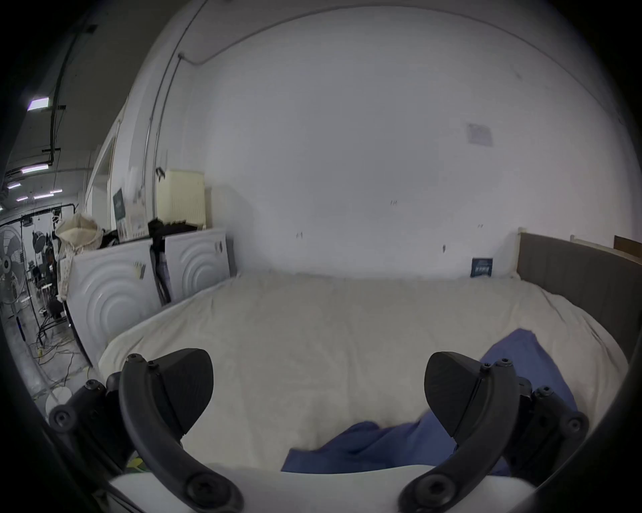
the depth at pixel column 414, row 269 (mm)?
The depth is 1147 millimeters.
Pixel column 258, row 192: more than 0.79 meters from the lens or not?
yes
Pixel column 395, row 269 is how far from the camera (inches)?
Maybe 46.5 inches.
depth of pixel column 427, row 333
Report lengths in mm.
It's roughly 519 millimeters from the lens.
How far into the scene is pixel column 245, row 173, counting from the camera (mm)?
Close to 1368 millimeters.
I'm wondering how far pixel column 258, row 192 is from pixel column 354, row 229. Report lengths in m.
About 0.785 meters apart.
